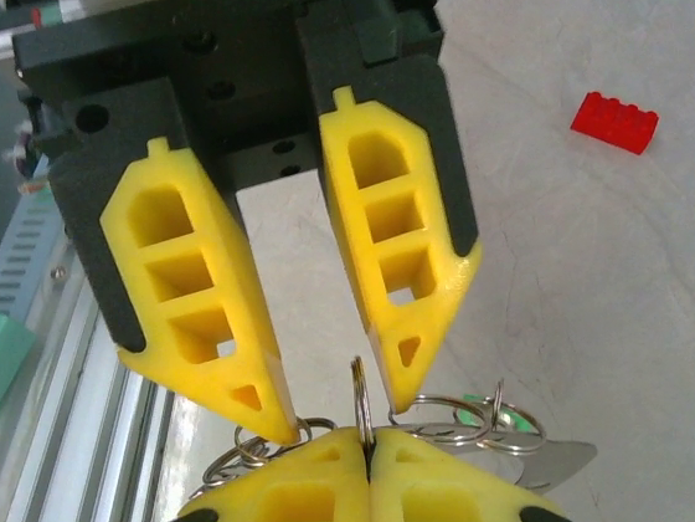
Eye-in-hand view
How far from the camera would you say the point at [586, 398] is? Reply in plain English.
The range from the camera to the point at [586, 398] is 12.0 inches.
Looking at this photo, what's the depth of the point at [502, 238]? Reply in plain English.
The point at [502, 238] sits 14.6 inches from the camera.
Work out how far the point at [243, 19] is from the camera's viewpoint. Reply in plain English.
Measured from the camera, the point at [243, 19] is 3.8 inches away.
